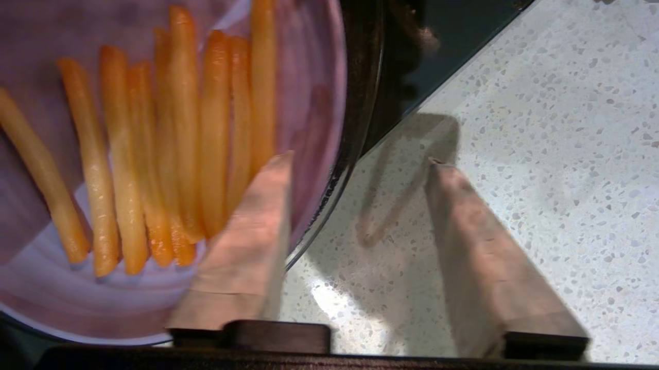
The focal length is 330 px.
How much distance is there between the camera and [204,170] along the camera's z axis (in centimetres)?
14.1

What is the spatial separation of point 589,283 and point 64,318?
0.856 feet

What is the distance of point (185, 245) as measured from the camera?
146 millimetres

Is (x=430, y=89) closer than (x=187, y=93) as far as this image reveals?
No

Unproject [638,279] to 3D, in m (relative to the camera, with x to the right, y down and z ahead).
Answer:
(0.170, 0.052, 0.181)

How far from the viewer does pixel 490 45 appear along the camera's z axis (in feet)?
0.58

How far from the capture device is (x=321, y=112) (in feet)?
0.42

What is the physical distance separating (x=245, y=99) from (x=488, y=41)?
12.4 centimetres

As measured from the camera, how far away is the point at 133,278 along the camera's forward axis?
14.7 centimetres

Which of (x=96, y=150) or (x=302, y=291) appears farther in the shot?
(x=302, y=291)

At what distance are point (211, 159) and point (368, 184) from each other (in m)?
0.10

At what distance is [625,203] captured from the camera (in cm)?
17.8

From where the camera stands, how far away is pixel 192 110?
139 mm

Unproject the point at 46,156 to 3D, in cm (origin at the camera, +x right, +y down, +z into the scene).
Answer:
(-13.4, -1.3, 15.4)

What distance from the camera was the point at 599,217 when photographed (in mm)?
181

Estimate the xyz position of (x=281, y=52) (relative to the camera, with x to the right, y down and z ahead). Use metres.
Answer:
(-0.020, -0.054, 0.135)

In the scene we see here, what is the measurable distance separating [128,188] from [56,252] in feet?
0.18

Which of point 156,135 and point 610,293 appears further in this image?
point 610,293

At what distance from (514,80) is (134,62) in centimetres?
19.4

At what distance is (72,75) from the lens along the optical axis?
15.1 centimetres

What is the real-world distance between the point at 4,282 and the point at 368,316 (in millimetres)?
185
